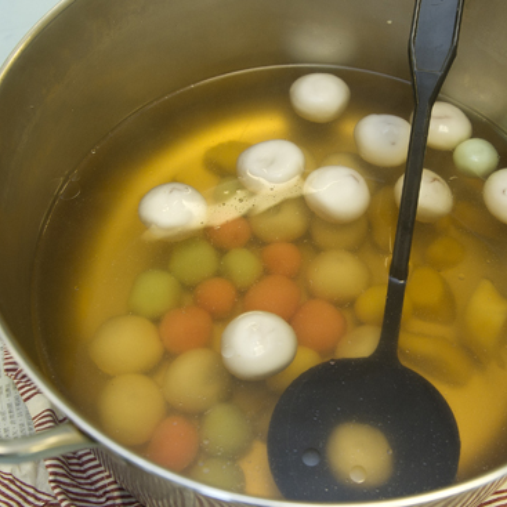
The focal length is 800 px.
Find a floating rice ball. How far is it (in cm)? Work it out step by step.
Pixel: (257, 346)
Edge pixels: (223, 355), (294, 335)
Size in pixels = √((294 - 223)² + (355 - 335)²) = 74 px
Physical size ≈ 3.4 cm
Depth = focal length × physical size / size in pixels = 800 × 3.4 / 74 = 36.8 cm
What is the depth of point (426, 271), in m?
0.40
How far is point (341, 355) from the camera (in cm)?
38.1
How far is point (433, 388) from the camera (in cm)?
37.3
